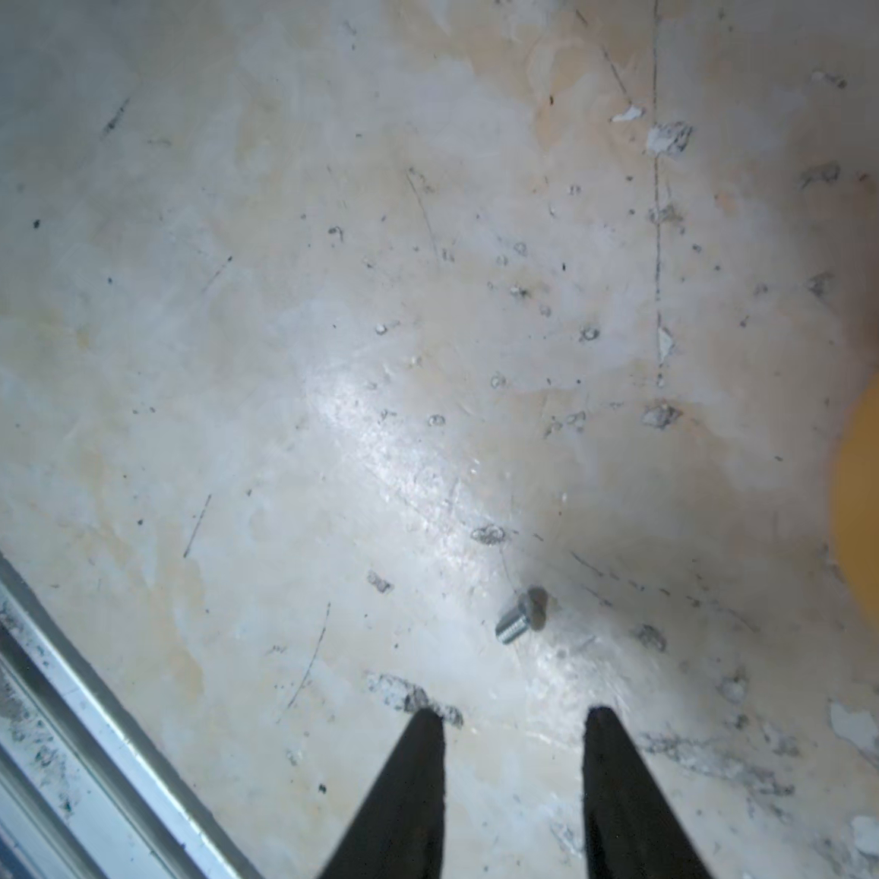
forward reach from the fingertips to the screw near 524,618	3 cm
